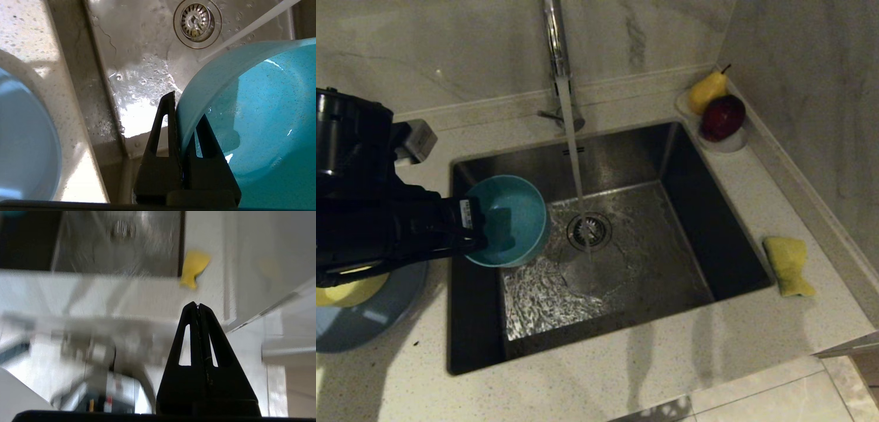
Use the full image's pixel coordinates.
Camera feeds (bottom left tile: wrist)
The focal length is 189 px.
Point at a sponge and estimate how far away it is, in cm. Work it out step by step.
Pixel: (193, 266)
Edges: (182, 265), (202, 272)
Apparent size = sqrt((202 - 182)**2 + (272 - 265)**2) = 21 px
Physical size ~ 5.3 cm
Distance from the camera = focal length * physical size / apparent size = 189 * 5.3 / 21 = 47.7 cm
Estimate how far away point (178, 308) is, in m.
0.448
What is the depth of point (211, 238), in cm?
49.6
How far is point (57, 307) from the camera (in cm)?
45.4
